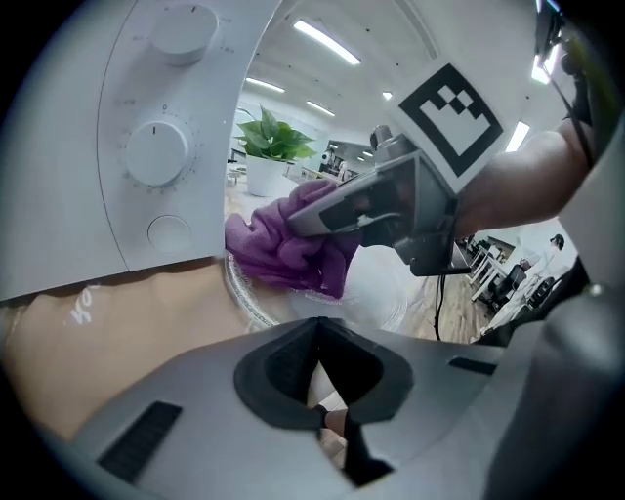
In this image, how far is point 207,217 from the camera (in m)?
0.107

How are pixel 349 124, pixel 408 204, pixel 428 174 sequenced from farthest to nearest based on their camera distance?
pixel 349 124
pixel 408 204
pixel 428 174

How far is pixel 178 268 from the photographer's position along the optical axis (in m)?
0.116

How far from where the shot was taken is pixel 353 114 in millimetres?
3732

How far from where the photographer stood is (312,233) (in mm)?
137

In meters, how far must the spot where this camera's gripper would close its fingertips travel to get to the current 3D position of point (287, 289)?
0.051

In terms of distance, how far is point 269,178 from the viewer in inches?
13.43

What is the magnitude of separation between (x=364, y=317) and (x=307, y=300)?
0.215 feet

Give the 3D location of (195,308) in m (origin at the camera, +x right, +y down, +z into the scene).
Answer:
(-0.097, 0.051, 0.096)

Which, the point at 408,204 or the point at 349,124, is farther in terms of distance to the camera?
the point at 349,124

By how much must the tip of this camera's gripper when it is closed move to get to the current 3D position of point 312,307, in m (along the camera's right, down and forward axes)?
(-0.009, 0.006, 0.027)

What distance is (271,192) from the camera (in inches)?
15.05

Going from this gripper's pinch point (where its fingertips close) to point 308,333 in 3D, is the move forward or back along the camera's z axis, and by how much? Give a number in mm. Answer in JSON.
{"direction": "back", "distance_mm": 23}

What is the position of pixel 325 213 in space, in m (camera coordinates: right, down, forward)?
(0.009, -0.027, 0.117)

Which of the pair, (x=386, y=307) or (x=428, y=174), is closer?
(x=428, y=174)

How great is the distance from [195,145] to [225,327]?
13.4 cm

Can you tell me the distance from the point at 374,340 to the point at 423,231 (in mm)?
75

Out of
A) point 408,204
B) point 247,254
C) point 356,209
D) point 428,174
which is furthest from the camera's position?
point 247,254

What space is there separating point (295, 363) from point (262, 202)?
33.2cm

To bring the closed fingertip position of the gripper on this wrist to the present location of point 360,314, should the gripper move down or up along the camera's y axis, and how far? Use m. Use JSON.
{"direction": "down", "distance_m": 0.020}

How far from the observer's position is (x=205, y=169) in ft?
0.283

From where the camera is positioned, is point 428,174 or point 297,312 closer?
point 428,174

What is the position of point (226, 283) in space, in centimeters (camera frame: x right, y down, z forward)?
(-8.4, 3.6, 12.6)

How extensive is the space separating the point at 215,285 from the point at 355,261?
0.633 ft

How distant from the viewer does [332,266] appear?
0.147 m

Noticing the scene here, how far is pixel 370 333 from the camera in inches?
3.02

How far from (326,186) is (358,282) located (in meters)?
0.128
